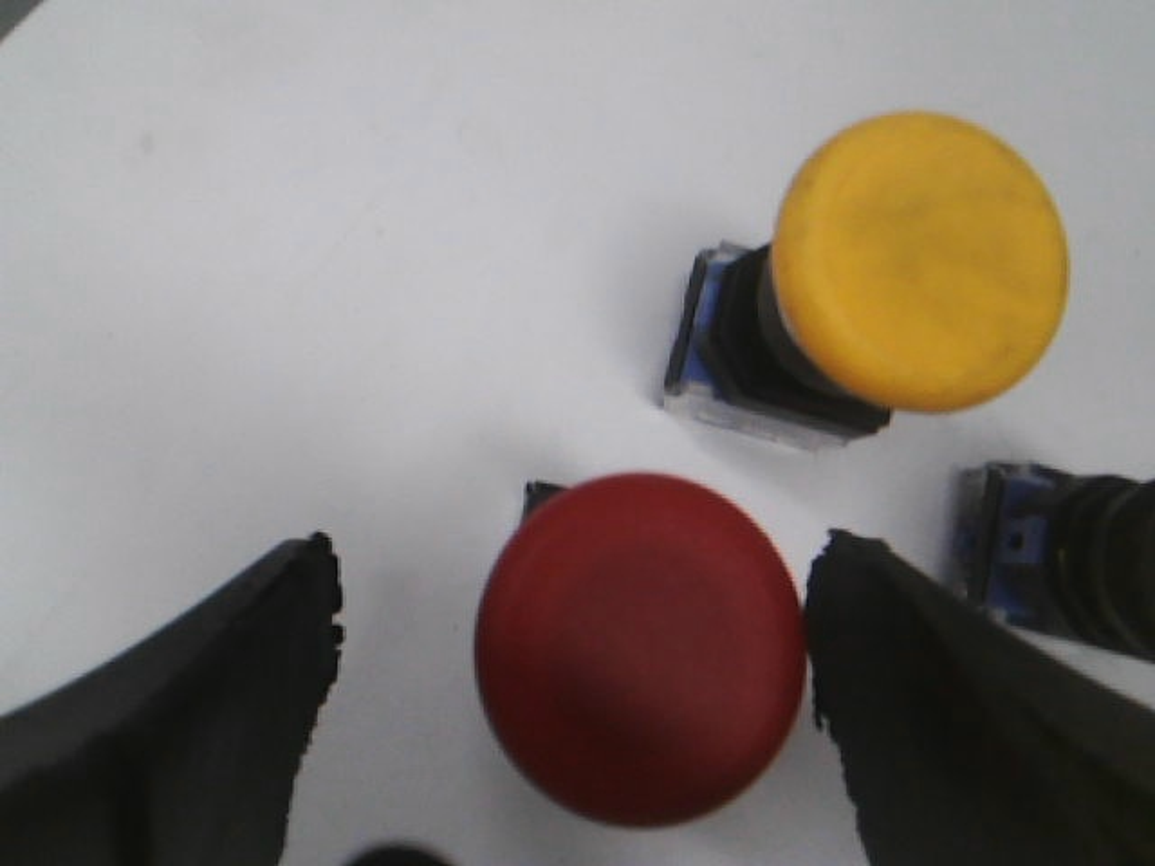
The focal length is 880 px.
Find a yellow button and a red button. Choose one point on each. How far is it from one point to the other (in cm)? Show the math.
Yellow button: pixel (921, 248), depth ≈ 11.2 cm
Red button: pixel (643, 650), depth ≈ 10.0 cm
Difference across the image ≈ 5.9 cm
Depth difference = 11.2 - 10.0 = 1.2 cm
Total distance = √(difference across the image² + depth difference²) = √(5.9² + 1.2²) = 6.0 cm
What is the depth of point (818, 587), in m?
0.12
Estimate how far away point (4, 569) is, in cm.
16.4
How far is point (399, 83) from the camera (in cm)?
18.7
